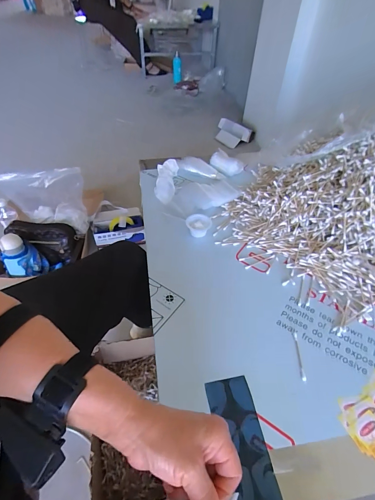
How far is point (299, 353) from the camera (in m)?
0.420
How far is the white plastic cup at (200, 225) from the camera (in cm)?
60.0
